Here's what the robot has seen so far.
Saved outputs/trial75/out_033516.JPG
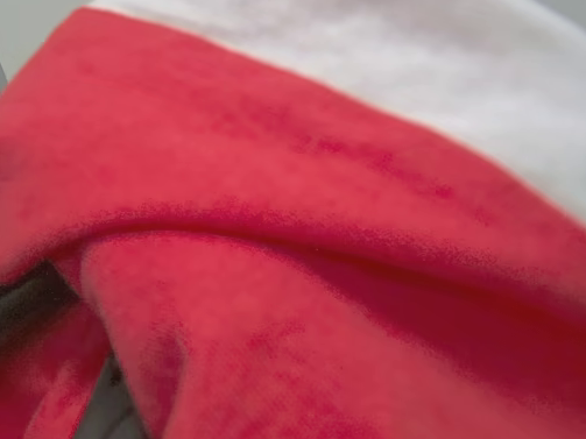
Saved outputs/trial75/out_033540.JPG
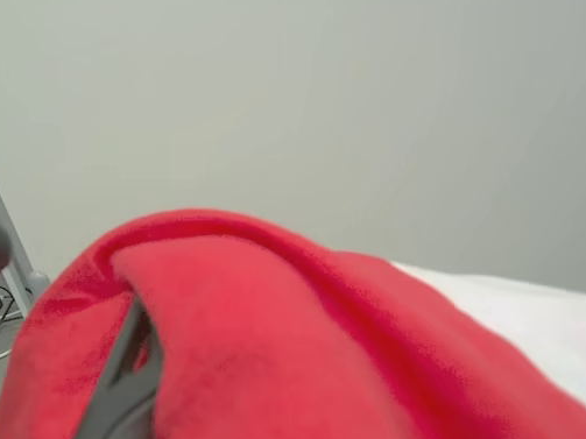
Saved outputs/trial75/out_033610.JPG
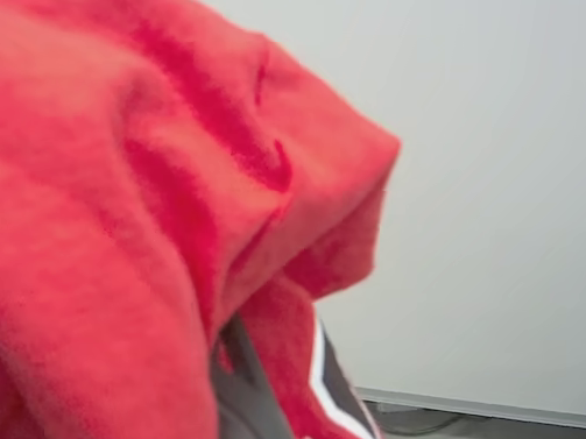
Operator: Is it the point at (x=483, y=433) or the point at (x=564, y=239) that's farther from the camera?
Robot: Comparing the point at (x=483, y=433) with the point at (x=564, y=239), the object at greater depth is the point at (x=483, y=433).
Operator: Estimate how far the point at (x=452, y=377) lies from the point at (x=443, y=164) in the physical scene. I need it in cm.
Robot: The point at (x=443, y=164) and the point at (x=452, y=377) are 28.2 cm apart.
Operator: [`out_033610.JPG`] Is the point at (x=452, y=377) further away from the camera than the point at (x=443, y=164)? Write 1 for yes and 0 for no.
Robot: 1
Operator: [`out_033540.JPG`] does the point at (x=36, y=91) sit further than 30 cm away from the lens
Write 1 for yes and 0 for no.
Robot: 1
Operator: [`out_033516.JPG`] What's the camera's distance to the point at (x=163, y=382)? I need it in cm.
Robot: The camera sees the point at (x=163, y=382) at a depth of 6.2 cm.
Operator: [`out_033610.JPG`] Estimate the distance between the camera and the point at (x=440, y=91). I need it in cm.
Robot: The point at (x=440, y=91) has a depth from the camera of 62.1 cm.
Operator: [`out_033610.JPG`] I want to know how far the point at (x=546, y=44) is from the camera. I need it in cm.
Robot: The point at (x=546, y=44) has a depth from the camera of 58.8 cm.
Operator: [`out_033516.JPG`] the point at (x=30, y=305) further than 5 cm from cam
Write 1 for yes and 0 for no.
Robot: 1
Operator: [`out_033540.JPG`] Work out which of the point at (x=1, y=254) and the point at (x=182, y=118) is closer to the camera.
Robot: In the comparison between the point at (x=1, y=254) and the point at (x=182, y=118), the closer to the camera is the point at (x=1, y=254).
